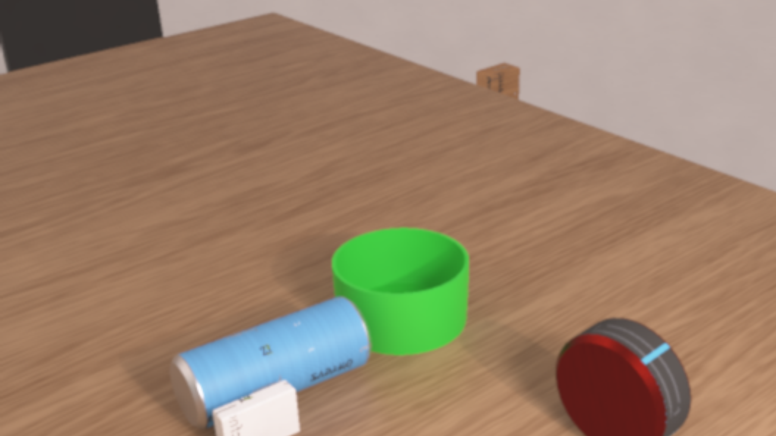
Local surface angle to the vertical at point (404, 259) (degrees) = 2
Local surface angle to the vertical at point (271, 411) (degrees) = 0
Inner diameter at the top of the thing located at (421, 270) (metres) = 0.10
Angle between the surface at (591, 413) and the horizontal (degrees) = 90
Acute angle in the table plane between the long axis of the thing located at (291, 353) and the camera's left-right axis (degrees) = 33
